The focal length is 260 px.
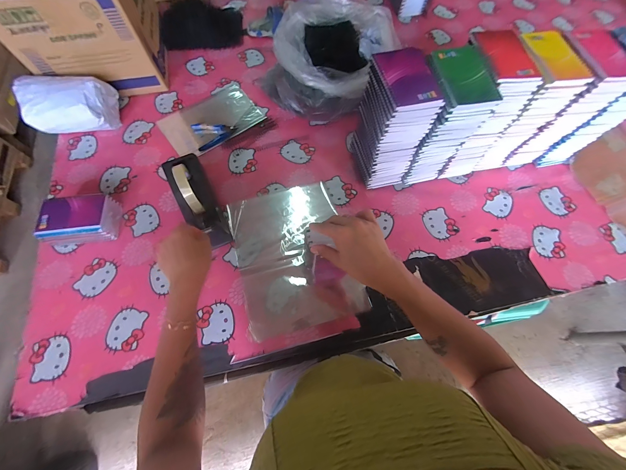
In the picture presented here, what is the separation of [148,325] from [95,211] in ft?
0.90

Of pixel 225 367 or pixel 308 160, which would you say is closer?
pixel 225 367

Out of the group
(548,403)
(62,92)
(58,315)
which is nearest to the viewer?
(548,403)

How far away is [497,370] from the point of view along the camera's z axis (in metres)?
0.36

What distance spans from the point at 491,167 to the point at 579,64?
262mm

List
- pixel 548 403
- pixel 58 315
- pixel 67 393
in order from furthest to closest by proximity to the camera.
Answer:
1. pixel 58 315
2. pixel 67 393
3. pixel 548 403

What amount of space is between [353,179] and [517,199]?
0.43 meters

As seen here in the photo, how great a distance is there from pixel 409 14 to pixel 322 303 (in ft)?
3.40

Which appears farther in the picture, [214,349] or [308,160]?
[308,160]

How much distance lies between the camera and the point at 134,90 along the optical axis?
0.78 m

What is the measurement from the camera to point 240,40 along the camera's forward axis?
887mm

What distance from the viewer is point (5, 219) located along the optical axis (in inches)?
62.28

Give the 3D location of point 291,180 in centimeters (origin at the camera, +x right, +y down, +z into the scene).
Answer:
(-5.6, -14.2, 68.4)

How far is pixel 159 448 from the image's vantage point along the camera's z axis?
30.2 cm

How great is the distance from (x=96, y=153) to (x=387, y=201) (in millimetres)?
784

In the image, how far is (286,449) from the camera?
0.722 ft

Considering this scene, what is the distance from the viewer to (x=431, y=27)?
37.07 inches

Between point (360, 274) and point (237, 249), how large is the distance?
340 millimetres

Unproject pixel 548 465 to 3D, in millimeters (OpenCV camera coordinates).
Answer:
(181, 177, 203)

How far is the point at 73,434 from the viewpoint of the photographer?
125.6 centimetres

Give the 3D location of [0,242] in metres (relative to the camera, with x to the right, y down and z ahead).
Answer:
(-1.816, 0.042, 1.534)

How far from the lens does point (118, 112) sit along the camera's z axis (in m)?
0.73
